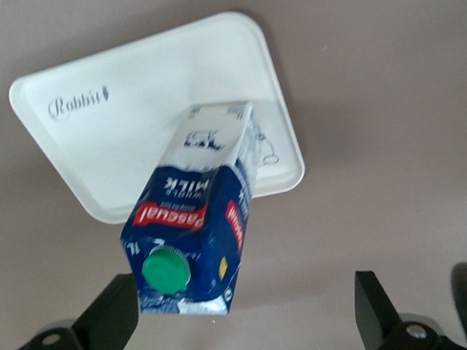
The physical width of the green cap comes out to three centimetres.
